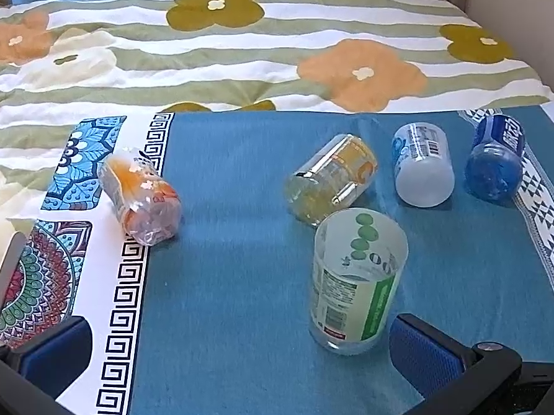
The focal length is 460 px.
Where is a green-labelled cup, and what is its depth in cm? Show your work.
Position in the image: (358, 290)
Edge pixels: (311, 269), (396, 293)
Apparent size = √((396 − 311)² + (293 − 269)²) = 88 px
Actual size ≈ 6.0 cm
Depth = focal length × actual size ÷ apparent size = 460 × 6.0 ÷ 88 = 31.4 cm
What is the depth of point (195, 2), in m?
1.221
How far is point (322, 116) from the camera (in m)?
0.586
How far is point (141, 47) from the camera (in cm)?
108.5
